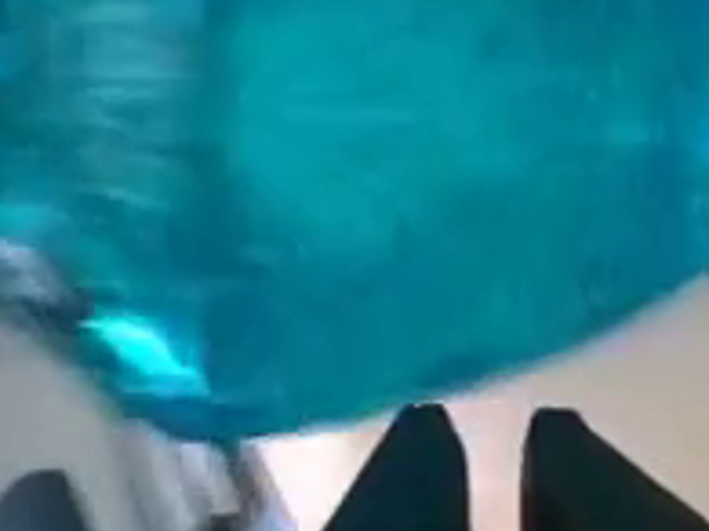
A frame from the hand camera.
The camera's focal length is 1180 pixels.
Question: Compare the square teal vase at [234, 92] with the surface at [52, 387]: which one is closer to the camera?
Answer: the square teal vase at [234, 92]

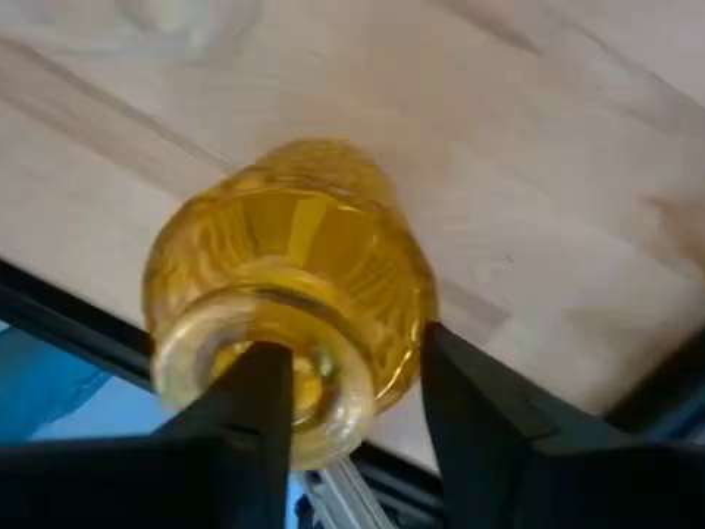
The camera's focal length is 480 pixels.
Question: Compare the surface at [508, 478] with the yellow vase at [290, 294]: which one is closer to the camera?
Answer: the surface at [508, 478]

